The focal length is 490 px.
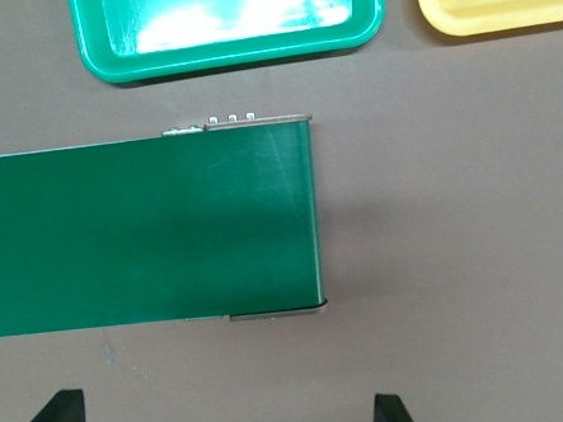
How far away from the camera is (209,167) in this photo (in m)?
0.377

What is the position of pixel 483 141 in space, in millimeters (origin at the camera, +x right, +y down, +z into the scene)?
(182, -62, 450)

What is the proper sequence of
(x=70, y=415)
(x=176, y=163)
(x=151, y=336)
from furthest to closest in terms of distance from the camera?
(x=151, y=336) → (x=176, y=163) → (x=70, y=415)

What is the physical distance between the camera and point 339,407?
500 millimetres

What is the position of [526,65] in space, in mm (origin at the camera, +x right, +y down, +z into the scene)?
(214, -127, 437)

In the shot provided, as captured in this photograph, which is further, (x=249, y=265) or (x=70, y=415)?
(x=249, y=265)

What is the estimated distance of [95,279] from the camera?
39.0 cm

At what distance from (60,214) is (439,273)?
342 millimetres

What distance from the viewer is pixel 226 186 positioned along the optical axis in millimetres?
381

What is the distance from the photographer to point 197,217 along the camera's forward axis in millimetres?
384

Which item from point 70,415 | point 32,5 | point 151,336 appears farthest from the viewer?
point 151,336

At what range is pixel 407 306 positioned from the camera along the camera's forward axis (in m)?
0.479

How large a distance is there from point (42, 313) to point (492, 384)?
17.06 inches

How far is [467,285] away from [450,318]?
3.7 cm

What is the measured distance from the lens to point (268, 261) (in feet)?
1.291

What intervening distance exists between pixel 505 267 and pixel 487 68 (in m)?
0.186

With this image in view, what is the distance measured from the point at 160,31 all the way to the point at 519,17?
29.7cm

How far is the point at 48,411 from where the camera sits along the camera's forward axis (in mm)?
130

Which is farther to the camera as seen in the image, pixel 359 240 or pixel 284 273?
pixel 359 240

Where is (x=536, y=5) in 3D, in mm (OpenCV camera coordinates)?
(209, -168, 412)

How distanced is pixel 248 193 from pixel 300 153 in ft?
0.167

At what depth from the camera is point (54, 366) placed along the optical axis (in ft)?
1.592

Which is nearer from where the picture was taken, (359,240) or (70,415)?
(70,415)
